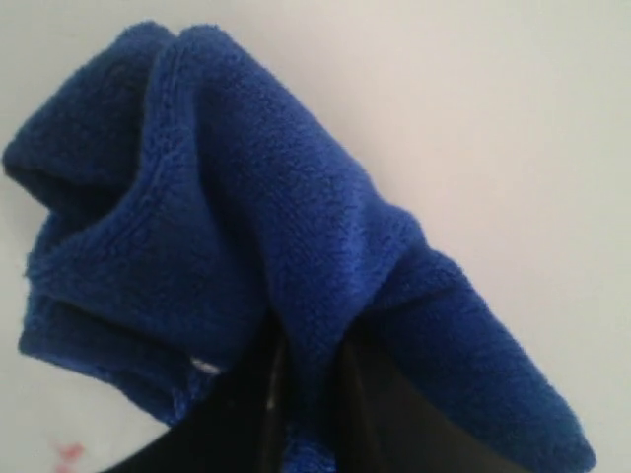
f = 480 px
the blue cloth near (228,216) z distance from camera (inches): 3.8
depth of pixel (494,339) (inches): 4.0
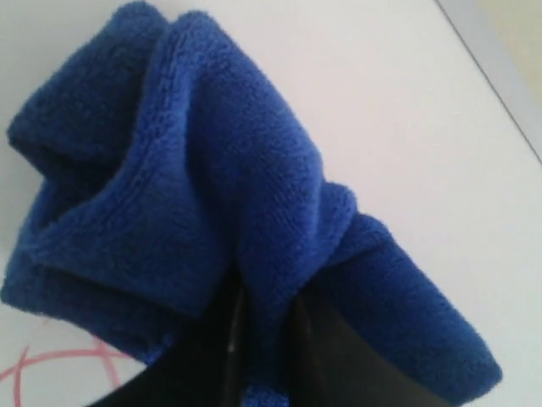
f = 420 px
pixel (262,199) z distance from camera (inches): 3.6
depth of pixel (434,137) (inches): 6.5
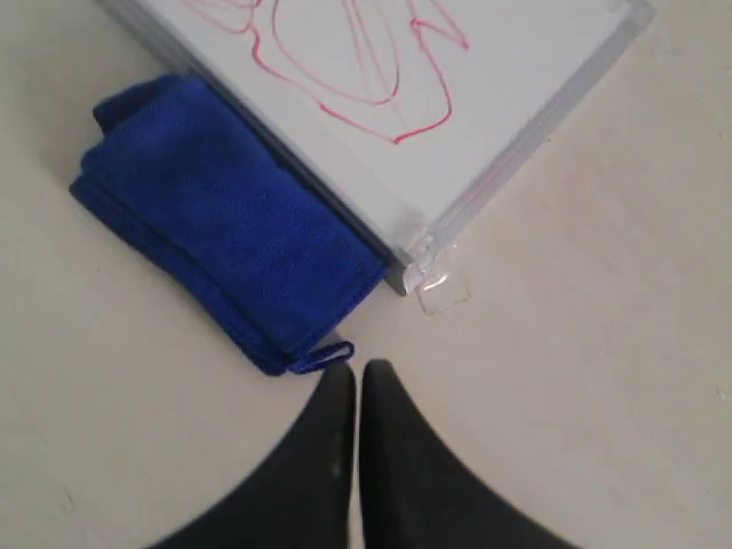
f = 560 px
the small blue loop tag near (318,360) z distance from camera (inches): 11.8
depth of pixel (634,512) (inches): 12.9
